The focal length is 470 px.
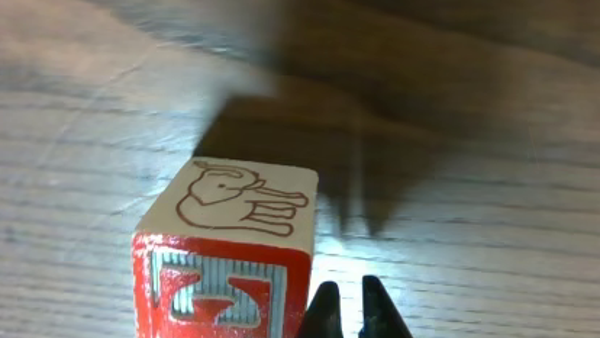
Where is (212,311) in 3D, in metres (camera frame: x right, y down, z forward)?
(-0.014, 0.024, 0.081)

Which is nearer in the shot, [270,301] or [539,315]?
[270,301]

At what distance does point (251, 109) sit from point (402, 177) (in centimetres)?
3.5

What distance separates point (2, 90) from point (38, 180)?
0.82 inches

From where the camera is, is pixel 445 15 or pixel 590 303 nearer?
pixel 445 15

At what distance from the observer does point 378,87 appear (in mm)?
94

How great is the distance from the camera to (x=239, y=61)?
9.4 centimetres

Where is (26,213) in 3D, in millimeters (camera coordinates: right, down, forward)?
(-63, 10, 114)

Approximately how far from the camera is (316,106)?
9.7cm

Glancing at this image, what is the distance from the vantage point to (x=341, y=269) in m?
0.112

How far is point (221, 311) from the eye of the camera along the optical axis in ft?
0.266

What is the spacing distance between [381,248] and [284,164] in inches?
1.18

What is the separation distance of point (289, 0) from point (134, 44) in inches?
1.28

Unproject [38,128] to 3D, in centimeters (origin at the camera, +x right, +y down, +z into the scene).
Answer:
(-5.6, -0.9, 10.5)

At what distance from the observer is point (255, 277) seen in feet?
0.258

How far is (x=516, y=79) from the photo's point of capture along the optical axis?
0.090 meters

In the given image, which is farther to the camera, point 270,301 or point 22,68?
point 22,68

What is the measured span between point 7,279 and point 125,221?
3.7 centimetres

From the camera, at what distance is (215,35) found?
9.3 centimetres

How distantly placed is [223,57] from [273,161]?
2.4cm

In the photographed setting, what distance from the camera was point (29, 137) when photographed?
106 mm
